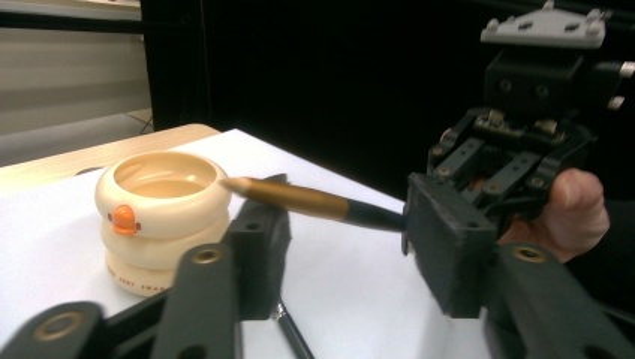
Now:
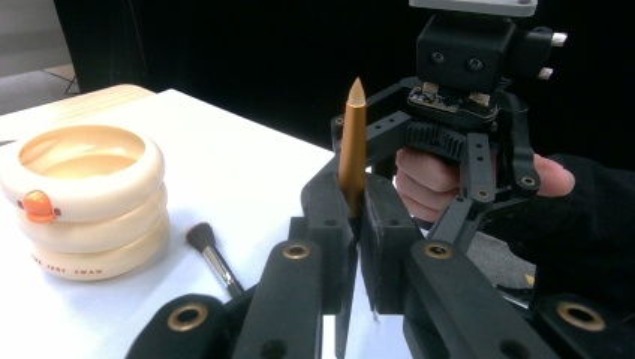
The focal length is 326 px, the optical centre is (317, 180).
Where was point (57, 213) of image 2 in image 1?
[138, 227]
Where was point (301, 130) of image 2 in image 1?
[350, 176]
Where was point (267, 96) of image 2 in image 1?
[319, 141]
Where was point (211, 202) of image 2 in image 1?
hidden
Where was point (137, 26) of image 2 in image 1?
[208, 76]
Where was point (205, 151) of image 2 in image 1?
hidden
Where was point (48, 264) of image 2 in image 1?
[120, 276]
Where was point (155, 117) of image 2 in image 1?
[220, 153]
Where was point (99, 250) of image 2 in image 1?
[165, 267]
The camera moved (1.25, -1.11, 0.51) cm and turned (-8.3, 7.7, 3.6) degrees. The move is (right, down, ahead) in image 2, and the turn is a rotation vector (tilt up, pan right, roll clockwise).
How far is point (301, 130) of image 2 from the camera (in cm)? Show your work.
In image 1: (350, 176)
Lens distortion: small
With the camera's turn undone = (350, 176) rotated by (8.3, -7.7, -3.6) degrees = (304, 128)
Shift in x = 304 − 301 = 3 px, too small to triangulate
Depth ≈ 113.6 cm
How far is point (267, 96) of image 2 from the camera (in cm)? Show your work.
In image 1: (319, 141)
Lens distortion: small
With the camera's turn undone = (319, 141) rotated by (8.3, -7.7, -3.6) degrees = (270, 93)
Shift in x = 270 − 267 = 3 px, too small to triangulate
Depth ≈ 114.1 cm
